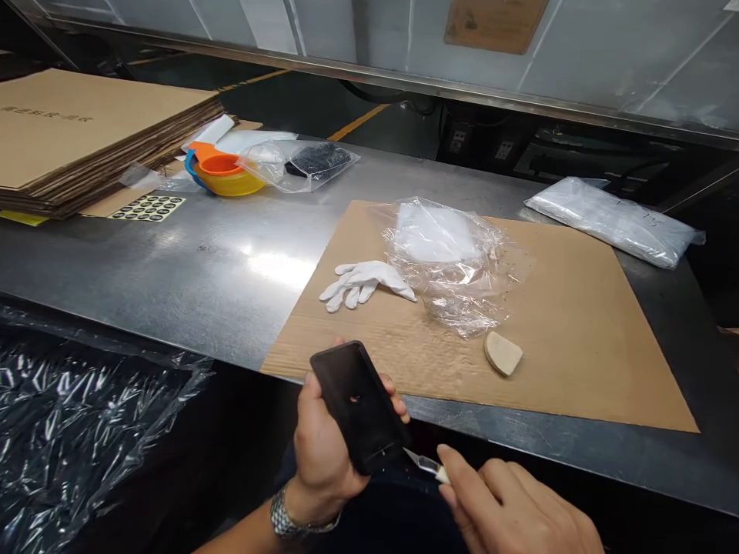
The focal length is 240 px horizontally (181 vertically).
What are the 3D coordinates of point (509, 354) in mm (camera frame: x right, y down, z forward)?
(185, 135, 298)

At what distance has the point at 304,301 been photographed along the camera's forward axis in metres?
0.381

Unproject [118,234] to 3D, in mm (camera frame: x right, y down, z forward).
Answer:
(-421, -97, 481)

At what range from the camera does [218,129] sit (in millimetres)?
603

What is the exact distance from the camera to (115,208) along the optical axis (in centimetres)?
51.9

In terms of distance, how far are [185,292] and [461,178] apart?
0.633 m

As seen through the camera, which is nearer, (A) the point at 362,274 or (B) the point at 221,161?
(A) the point at 362,274

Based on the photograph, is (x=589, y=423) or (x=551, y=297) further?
(x=551, y=297)

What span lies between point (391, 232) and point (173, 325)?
1.182 ft

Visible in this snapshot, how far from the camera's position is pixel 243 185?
0.534 m

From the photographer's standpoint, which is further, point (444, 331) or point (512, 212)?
point (512, 212)

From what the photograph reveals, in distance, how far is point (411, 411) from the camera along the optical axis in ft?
0.939

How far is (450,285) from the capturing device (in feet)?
1.246

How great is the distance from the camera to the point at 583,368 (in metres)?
0.299

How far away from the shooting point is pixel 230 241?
46.2 centimetres

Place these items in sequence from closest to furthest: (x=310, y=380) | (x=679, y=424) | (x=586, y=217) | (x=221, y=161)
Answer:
(x=310, y=380) < (x=679, y=424) < (x=586, y=217) < (x=221, y=161)

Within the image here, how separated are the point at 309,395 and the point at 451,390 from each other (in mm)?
188

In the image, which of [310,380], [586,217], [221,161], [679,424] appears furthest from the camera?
[221,161]

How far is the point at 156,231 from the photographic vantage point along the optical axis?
1.580ft

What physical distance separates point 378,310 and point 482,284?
0.178 meters

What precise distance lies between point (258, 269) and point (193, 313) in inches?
4.58

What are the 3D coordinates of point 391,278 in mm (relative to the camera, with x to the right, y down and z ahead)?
(36, 3, 369)

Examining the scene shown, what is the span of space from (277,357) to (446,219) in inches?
15.93
